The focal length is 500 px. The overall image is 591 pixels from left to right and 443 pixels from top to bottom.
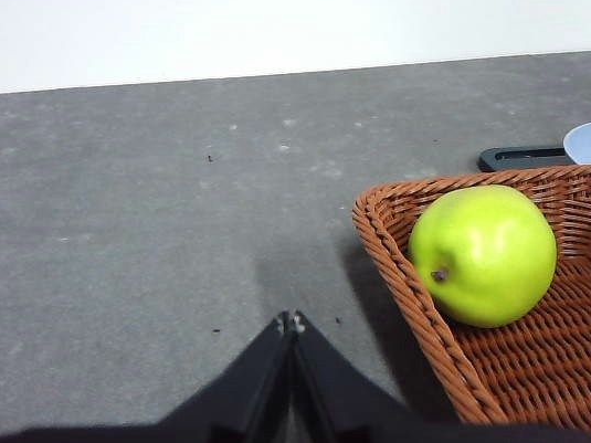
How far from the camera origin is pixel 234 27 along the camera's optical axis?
2.258 ft

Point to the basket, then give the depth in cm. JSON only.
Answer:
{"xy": [413, 293], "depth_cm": 22.7}

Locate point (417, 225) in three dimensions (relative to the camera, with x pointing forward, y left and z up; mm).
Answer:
(269, -65, -2)

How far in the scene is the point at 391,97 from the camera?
2.083ft

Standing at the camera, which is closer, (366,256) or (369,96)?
(366,256)

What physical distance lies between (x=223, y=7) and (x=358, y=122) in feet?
0.858

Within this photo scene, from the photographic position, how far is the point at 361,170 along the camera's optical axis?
47.0 centimetres

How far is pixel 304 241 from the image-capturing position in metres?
0.373

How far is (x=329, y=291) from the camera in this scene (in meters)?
0.326

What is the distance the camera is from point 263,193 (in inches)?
17.11

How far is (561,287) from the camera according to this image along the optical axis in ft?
1.009

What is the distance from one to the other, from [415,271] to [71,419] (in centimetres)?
18.8

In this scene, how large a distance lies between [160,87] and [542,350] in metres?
0.585

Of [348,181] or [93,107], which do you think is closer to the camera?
[348,181]

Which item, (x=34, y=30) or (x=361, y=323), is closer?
(x=361, y=323)

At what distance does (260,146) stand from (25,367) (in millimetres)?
313

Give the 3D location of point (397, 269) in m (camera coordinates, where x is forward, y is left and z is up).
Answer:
(0.238, -0.048, -0.023)

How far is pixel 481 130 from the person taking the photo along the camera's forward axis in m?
0.541
